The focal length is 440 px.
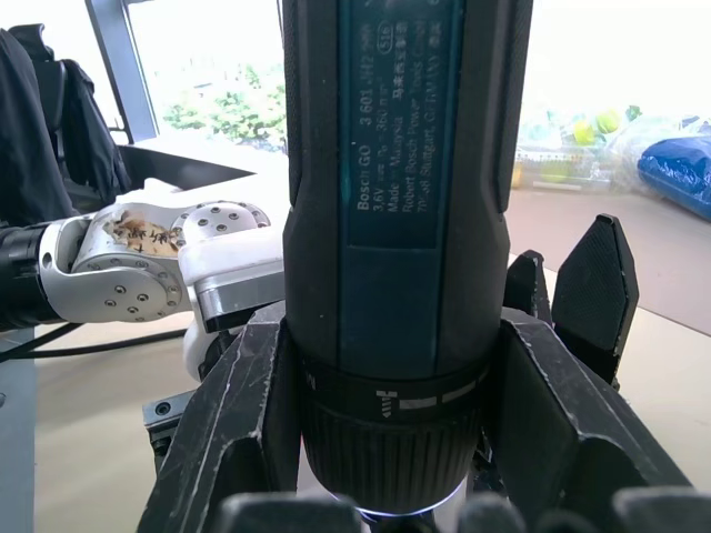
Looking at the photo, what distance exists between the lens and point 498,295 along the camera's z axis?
71 mm

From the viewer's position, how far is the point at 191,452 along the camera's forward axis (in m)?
0.06

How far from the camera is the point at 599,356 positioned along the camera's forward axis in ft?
0.58

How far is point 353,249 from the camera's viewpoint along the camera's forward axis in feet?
0.21

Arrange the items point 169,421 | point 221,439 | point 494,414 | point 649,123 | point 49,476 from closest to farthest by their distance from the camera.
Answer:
point 221,439, point 494,414, point 169,421, point 49,476, point 649,123

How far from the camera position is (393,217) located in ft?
0.20

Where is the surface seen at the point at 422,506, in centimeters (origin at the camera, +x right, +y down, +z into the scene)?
(1.3, 4.7, 8.4)

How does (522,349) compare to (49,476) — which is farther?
(49,476)

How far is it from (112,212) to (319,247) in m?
0.23

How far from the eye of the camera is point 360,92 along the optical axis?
59mm

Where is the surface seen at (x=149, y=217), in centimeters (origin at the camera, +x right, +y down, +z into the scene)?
(-11.8, -2.6, 24.9)

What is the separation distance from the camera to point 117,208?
25.0cm

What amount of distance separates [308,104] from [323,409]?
5.0 cm

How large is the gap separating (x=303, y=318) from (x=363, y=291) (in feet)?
0.04

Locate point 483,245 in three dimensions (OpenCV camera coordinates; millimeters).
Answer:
(19, -2, 64)

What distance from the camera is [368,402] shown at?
7.1 centimetres

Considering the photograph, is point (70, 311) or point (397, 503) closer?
point (397, 503)

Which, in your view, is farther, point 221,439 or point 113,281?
point 113,281

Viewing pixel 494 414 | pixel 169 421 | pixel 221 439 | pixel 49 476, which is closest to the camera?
pixel 221 439

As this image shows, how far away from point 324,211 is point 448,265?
20 mm

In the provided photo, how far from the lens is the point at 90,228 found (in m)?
0.25

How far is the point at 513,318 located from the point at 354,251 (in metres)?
0.04

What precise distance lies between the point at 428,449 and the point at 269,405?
0.104 ft
